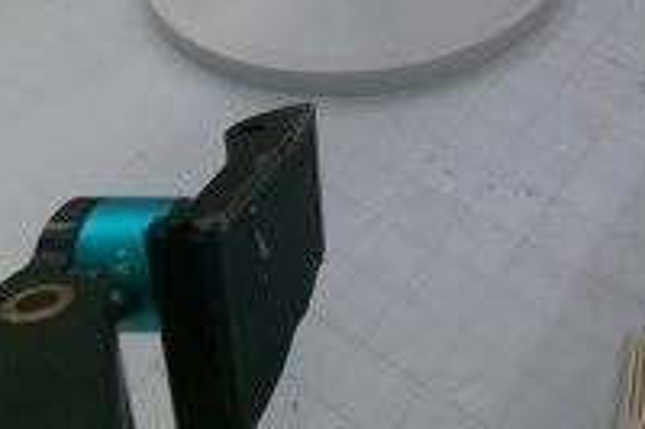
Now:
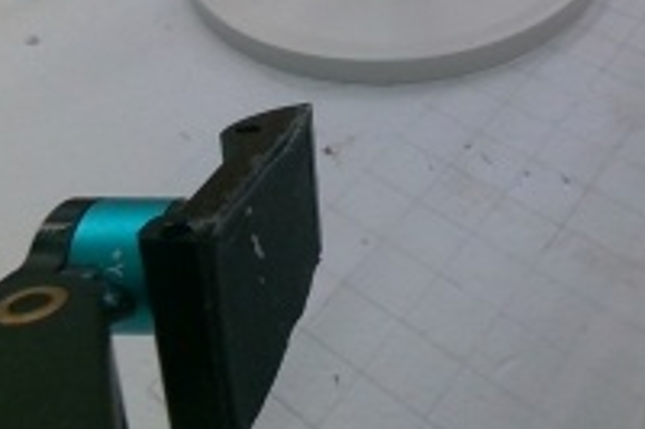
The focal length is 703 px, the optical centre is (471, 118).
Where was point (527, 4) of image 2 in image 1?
[491, 11]
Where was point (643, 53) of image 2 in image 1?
[609, 59]
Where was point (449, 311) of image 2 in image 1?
[410, 332]
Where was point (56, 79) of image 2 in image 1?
[8, 96]
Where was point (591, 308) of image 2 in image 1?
[554, 325]
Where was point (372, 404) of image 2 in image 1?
out of view
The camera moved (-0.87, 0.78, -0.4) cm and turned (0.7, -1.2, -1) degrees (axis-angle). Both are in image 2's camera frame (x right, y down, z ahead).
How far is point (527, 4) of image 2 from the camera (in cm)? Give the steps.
Same point in image 1: (491, 11)
Lens distortion: small
Corrected for the turn = (491, 11) rotated by (-0.7, 1.2, 1) degrees = (507, 20)
Shift in x = 507 - 527 = -20 px
Pixels from centre = 507 - 471 = 36 px
Depth = (focal length * move right - pixels from centre * move ahead) / shift = (703 * (-0.87) - 36 * (-0.4)) / (-20) = (-611.61 - (-14.4)) / (-20) = -597.21 / (-20) = 29.9 cm
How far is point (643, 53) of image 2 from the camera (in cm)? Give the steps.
Same point in image 1: (609, 59)
Lens distortion: small
Corrected for the turn = (609, 59) rotated by (-0.7, 1.2, 1) degrees = (625, 70)
Shift in x = 625 - 643 = -18 px
Pixels from centre = 625 - 471 = 154 px
Depth = (focal length * move right - pixels from centre * move ahead) / shift = (703 * (-0.87) - 154 * (-0.4)) / (-18) = (-611.61 - (-61.6)) / (-18) = -550.01 / (-18) = 30.6 cm
